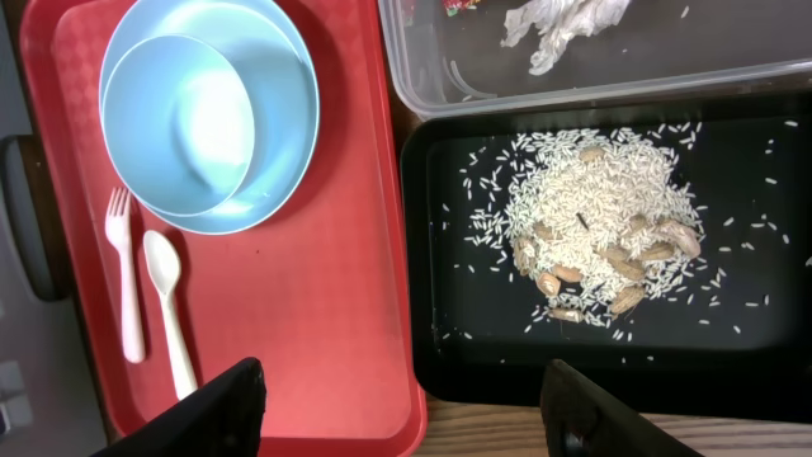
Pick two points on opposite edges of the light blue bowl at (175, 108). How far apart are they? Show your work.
Physical size ≈ 12.1 cm
Edge pixels: (161, 37), (196, 213)
Apparent size = sqrt((196 - 161)^2 + (213 - 37)^2) = 179 px
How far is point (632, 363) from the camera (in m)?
0.283
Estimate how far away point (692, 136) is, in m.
0.253
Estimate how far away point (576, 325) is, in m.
0.286
